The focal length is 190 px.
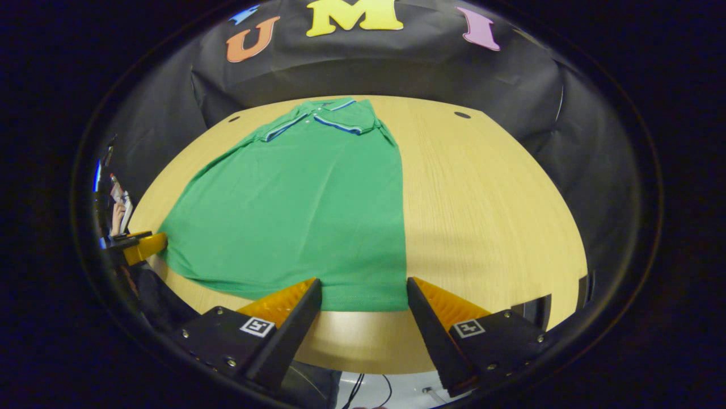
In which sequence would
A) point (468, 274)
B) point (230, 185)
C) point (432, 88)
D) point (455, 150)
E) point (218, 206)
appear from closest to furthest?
point (468, 274) → point (218, 206) → point (230, 185) → point (455, 150) → point (432, 88)

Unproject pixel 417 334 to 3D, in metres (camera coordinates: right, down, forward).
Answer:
(0.044, 0.121, 0.115)

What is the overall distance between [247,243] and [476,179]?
0.322 metres

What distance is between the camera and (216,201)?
8.49 inches

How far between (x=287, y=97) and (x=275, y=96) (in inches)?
2.37

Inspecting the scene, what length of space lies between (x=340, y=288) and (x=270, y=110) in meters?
0.685

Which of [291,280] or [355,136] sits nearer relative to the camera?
[291,280]

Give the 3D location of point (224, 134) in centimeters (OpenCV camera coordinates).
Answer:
(-46.2, -27.6, 41.5)

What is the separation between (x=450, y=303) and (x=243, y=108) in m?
1.027

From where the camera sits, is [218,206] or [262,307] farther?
[218,206]

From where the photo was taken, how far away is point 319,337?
0.376 ft

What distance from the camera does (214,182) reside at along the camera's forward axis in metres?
0.247

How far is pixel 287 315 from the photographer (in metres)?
0.086

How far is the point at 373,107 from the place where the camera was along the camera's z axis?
44.2cm

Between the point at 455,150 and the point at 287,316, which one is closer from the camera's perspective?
the point at 287,316

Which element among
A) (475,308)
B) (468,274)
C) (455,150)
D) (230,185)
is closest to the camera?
(475,308)

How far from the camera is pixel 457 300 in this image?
9.9cm

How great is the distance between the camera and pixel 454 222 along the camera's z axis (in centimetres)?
18.9

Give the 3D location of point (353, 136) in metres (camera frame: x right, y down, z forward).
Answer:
(-0.021, -0.150, 0.314)

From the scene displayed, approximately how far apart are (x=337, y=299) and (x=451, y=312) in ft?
0.312

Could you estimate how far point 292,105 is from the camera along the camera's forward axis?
1.691ft

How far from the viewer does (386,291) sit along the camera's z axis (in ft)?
0.471

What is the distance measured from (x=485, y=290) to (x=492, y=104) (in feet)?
2.453
